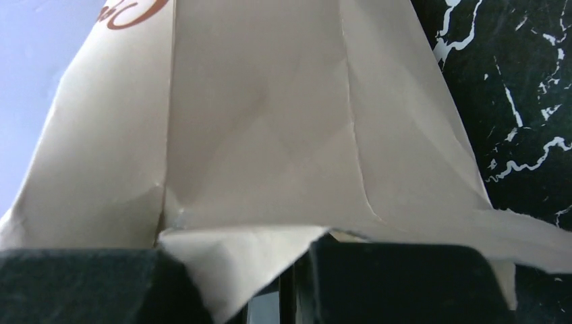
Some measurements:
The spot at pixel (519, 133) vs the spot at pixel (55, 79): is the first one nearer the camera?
Yep.
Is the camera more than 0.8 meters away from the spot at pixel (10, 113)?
Nope.
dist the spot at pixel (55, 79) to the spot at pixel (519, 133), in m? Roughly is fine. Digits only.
0.59
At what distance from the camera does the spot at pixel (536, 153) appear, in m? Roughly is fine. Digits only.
0.11
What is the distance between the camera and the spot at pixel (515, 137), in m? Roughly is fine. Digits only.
0.12
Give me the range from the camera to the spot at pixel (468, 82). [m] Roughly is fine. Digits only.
0.14
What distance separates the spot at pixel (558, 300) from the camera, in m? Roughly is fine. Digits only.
0.11
